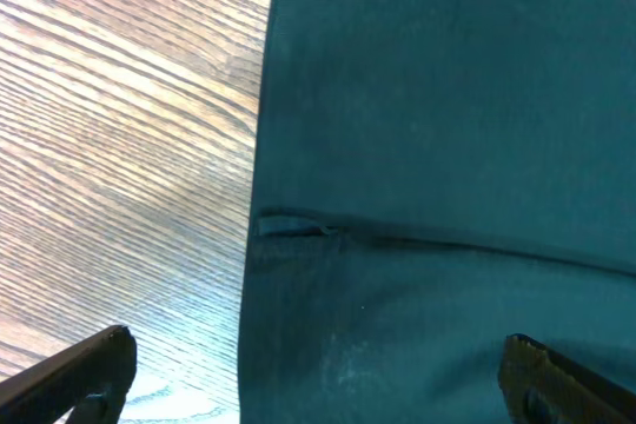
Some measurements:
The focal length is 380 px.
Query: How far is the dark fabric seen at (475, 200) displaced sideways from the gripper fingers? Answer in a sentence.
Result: With respect to the gripper tips, the lateral displacement of the dark fabric seen at (475, 200) is 78 mm right.
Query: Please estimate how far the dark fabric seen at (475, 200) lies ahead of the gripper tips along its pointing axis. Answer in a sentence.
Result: Looking down the gripper's axis, the fingertips are behind the dark fabric seen at (475, 200) by 105 mm.
